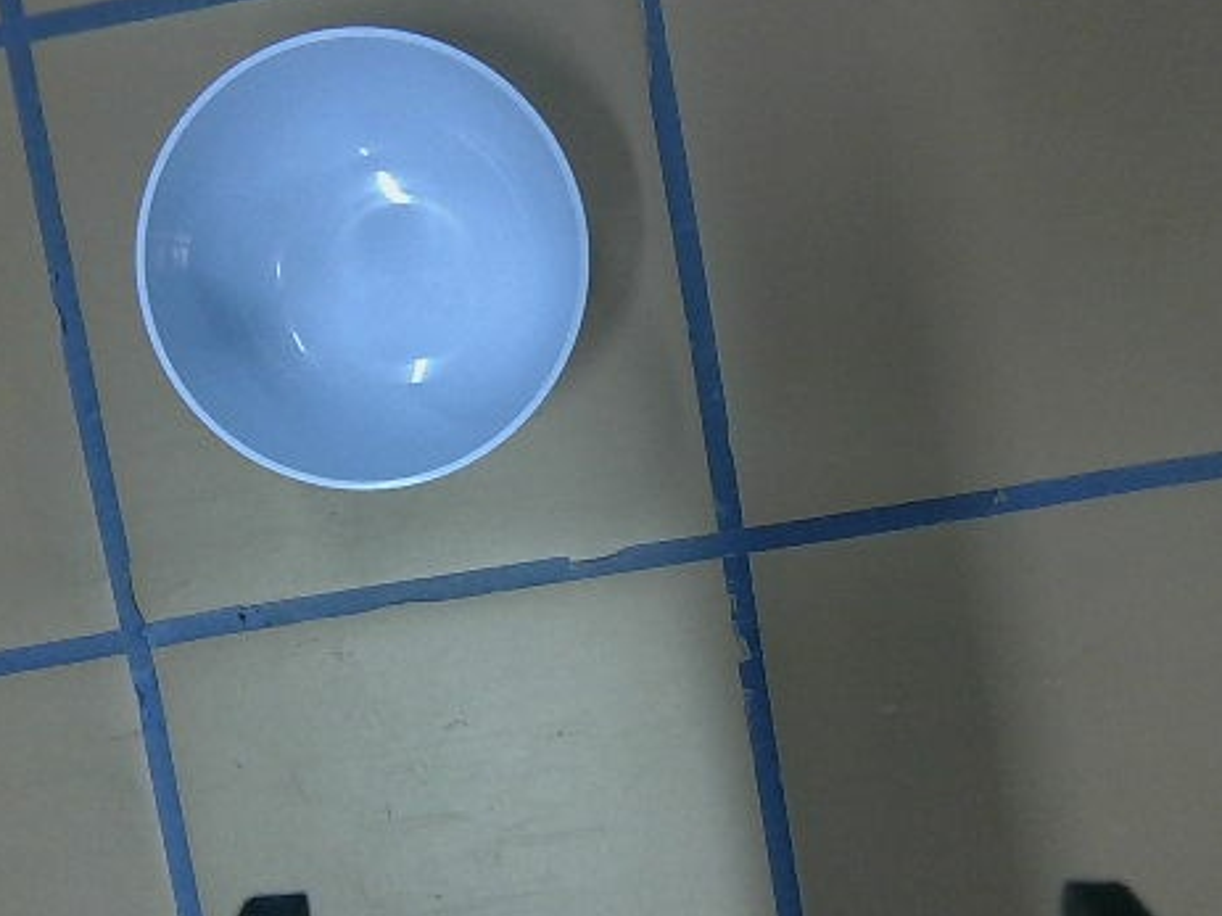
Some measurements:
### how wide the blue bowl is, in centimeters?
14.9

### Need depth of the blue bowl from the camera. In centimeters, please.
45.7

